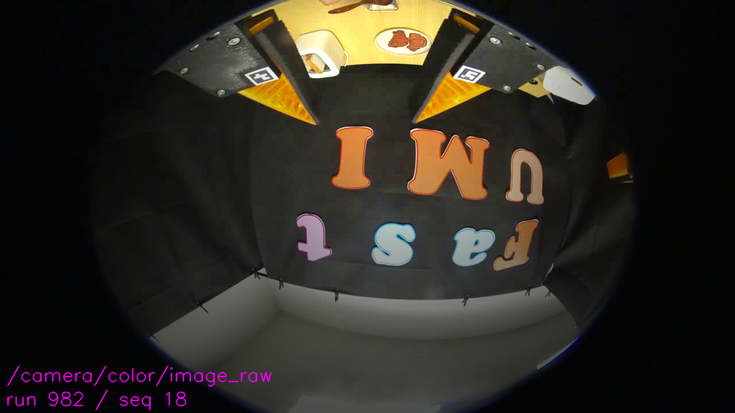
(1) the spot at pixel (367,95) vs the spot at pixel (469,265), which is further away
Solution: the spot at pixel (469,265)
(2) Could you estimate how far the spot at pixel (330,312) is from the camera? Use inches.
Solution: 63.2 inches
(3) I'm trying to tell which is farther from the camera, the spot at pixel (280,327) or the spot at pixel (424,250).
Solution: the spot at pixel (280,327)
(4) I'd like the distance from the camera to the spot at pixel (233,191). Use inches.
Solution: 29.9 inches
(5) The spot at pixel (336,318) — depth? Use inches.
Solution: 63.0 inches
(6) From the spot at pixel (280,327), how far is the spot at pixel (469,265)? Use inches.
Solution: 87.8 inches
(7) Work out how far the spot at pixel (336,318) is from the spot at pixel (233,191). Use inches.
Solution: 68.7 inches
